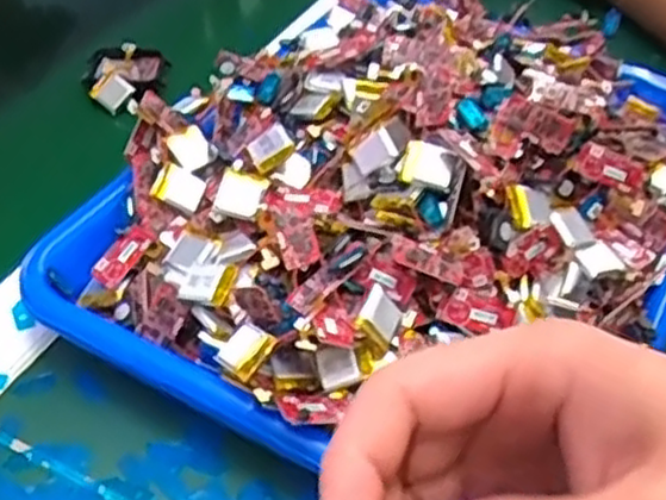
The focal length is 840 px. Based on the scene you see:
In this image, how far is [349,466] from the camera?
187 mm

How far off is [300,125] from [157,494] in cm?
18.0

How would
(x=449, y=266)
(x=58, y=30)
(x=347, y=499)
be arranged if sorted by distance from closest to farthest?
(x=347, y=499), (x=449, y=266), (x=58, y=30)

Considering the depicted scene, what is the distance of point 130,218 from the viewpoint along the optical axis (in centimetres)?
37.5

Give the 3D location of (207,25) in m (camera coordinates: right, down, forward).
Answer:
(-0.204, -0.366, 1.407)

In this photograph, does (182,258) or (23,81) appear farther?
(23,81)

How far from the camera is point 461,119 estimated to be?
1.178 ft

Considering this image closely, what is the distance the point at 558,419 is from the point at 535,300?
149 mm

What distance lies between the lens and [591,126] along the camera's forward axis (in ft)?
1.260

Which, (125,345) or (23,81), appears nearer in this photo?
(125,345)

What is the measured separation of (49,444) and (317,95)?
197 mm

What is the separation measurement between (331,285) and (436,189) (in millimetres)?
65

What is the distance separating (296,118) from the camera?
40.0 cm

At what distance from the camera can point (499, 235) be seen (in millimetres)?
327

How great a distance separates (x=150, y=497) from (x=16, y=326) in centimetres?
10.5

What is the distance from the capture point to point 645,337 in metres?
0.341

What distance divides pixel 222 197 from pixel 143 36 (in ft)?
3.861

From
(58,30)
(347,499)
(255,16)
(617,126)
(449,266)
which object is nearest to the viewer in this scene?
(347,499)

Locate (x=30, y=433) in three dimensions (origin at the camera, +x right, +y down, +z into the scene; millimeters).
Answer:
(-119, 73, 332)

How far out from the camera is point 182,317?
339mm

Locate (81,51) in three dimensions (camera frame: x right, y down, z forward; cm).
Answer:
(-35.0, -27.5, 120.2)

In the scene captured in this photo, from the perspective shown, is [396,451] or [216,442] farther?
[216,442]

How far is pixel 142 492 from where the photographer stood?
0.318m
